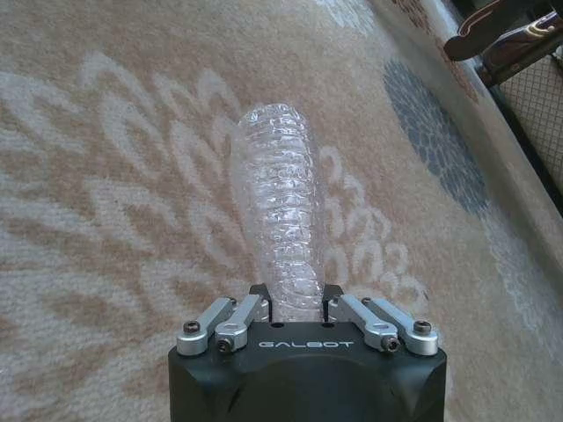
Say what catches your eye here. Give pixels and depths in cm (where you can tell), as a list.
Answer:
- bottle [281,212]
- carpet [106,175]: 20.1 cm

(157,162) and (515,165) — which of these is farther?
(515,165)

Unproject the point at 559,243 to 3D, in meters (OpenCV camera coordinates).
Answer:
(0.920, 0.100, 1.113)

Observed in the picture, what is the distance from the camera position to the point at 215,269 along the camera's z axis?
0.730ft

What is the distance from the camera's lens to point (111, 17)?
0.841ft

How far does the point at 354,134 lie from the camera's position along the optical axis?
0.448 m

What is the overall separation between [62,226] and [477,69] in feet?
6.511

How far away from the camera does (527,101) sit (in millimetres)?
1541

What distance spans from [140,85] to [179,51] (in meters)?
0.066

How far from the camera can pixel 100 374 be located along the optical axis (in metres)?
0.158

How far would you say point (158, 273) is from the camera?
0.645 ft

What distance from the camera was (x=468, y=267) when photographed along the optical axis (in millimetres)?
508

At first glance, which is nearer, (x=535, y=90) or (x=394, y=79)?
(x=394, y=79)

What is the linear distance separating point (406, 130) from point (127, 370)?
566 millimetres

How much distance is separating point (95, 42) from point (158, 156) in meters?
0.093

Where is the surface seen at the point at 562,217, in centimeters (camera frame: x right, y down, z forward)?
(120.0, 1.8, 143.4)

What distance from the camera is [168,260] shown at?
204 mm

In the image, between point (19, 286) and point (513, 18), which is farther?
point (513, 18)
